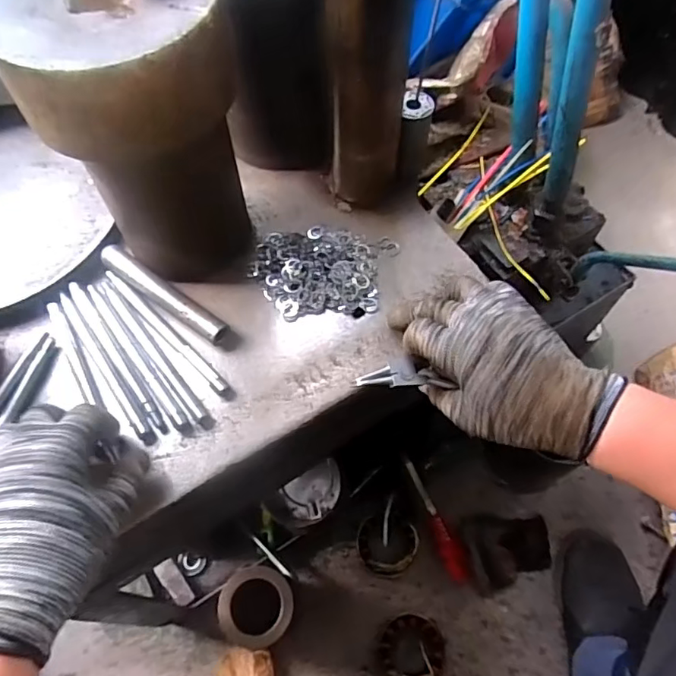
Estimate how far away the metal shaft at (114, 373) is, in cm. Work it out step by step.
Edge pixels: (60, 299), (154, 443)
Physical size ≈ 14.2 cm
Size in the image = sqrt((154 - 60)^2 + (443 - 299)^2) = 172 px
Focal length ≈ 540 px
Distance from the camera = focal length * physical size / size in the image = 540 * 14.2 / 172 = 44.6 cm
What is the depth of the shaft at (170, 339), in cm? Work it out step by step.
Edge pixels: (106, 276), (227, 394)
Physical size ≈ 14.4 cm
Size in the image = sqrt((227 - 106)^2 + (394 - 276)^2) = 169 px
Distance from the camera = focal length * physical size / size in the image = 540 * 14.4 / 169 = 46.0 cm
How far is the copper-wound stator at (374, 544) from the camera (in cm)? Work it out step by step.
Edge pixels: (379, 513), (379, 575)
Physical size ≈ 8.7 cm
Size in the image = 575 - 513 = 62 px
Distance from the camera = focal length * physical size / size in the image = 540 * 8.7 / 62 = 75.8 cm
